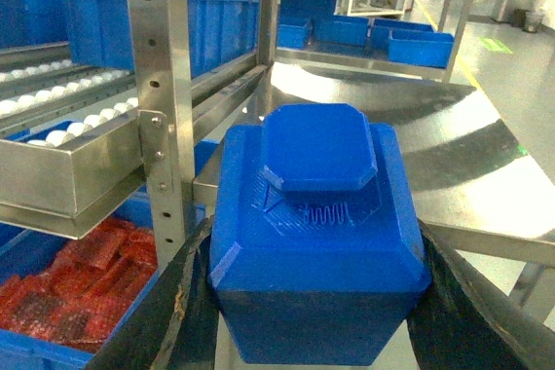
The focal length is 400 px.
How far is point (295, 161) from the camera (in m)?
0.07
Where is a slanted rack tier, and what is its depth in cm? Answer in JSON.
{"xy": [40, 166], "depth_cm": 38.2}
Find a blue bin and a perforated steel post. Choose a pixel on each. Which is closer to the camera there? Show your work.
Blue bin: at (10, 335), depth ≈ 60.8 cm
Perforated steel post: at (161, 78), depth ≈ 45.6 cm
Comparison: 45.6 < 60.8
Answer: perforated steel post
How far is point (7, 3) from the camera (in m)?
0.86
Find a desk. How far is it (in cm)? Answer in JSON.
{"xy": [458, 147], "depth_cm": 71.1}
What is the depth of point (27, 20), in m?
0.92
